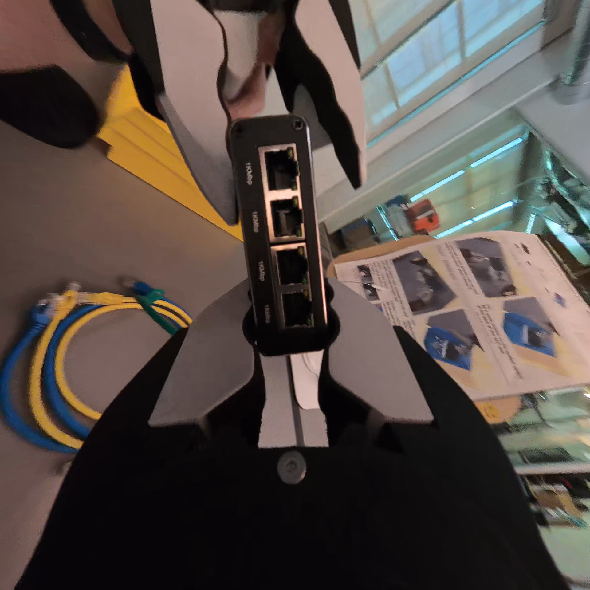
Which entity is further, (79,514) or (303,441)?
(303,441)

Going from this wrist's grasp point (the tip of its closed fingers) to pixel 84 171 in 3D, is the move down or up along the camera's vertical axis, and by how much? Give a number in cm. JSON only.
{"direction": "up", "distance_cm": 14.8}

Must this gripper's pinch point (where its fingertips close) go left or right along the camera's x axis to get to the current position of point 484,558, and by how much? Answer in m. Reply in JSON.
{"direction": "right", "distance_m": 0.032}

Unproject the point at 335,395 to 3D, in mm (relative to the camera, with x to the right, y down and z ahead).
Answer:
(12, 29, 70)

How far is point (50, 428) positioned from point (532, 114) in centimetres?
393.6

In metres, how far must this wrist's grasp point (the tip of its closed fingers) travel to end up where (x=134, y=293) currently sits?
0.251

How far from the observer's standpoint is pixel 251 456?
0.052 meters

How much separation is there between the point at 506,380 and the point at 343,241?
13.347 ft

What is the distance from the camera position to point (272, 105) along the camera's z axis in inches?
100.90

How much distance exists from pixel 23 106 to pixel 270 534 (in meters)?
0.438

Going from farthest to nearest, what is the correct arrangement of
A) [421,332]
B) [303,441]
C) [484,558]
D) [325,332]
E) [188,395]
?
1. [303,441]
2. [421,332]
3. [325,332]
4. [188,395]
5. [484,558]

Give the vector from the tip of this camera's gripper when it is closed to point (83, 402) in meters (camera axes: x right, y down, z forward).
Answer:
(-0.194, 0.106, 0.083)

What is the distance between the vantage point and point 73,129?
0.302m

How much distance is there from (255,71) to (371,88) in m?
3.337

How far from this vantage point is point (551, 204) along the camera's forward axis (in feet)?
10.903

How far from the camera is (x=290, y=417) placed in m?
0.448

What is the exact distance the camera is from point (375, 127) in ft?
9.904

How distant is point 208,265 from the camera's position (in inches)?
16.77

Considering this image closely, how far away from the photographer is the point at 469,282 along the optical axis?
0.436 metres

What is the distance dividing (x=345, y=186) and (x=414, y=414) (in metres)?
3.794

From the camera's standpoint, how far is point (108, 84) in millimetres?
393

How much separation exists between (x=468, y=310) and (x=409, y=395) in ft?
1.427

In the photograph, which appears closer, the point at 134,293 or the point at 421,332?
the point at 134,293

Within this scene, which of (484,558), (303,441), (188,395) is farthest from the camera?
(303,441)

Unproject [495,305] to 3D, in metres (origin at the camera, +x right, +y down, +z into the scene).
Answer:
(0.334, 0.018, 0.412)

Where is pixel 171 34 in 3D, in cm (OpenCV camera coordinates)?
(-4.9, -10.3, 9.8)

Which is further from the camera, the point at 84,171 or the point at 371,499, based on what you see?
the point at 84,171
